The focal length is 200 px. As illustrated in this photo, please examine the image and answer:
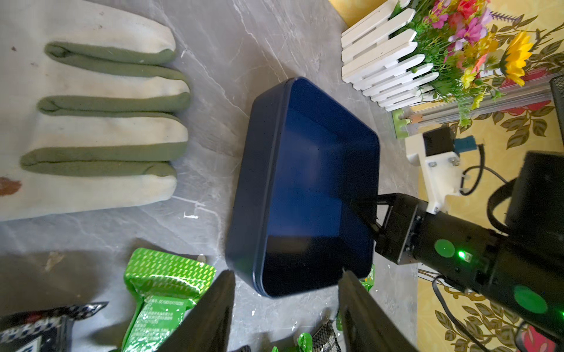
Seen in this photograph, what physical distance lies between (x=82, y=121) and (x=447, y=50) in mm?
453

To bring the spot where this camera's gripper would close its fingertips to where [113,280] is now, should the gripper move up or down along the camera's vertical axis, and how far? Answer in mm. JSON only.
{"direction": "down", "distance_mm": 27}

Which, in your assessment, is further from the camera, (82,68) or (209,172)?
(209,172)

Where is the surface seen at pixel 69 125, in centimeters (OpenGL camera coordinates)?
(-14.5, 2.9, -13.3)

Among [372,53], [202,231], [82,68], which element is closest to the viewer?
[82,68]

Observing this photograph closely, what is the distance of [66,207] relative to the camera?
129 millimetres

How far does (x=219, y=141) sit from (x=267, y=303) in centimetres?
18.2

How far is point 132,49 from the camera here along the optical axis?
15.7 centimetres

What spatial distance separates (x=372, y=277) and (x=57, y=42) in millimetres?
457

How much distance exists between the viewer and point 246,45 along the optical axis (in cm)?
23.9

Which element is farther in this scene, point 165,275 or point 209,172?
point 209,172

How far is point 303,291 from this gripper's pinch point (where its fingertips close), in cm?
11.9

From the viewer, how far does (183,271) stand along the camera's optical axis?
17.3 centimetres

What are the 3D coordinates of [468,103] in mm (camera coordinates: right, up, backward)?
(330, 113, -349)

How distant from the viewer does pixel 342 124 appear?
283 mm

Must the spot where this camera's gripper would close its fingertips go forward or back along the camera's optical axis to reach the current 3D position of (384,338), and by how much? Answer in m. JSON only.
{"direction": "back", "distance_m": 0.038}

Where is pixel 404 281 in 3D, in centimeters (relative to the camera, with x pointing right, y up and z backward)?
(29.4, -25.3, -47.8)

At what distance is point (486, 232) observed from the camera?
0.583 feet

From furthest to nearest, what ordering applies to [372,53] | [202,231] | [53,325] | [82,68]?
[372,53] > [202,231] > [82,68] > [53,325]

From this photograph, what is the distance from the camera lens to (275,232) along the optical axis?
243mm

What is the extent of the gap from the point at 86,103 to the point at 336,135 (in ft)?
0.941

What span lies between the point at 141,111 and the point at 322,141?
22.6 cm

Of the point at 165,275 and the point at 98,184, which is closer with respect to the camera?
the point at 98,184

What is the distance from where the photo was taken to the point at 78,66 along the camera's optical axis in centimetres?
13.7

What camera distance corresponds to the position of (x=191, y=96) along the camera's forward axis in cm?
19.2

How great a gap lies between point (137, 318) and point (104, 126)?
0.434 ft

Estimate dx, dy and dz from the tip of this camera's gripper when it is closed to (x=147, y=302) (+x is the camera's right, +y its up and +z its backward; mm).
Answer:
(-100, -40, -49)
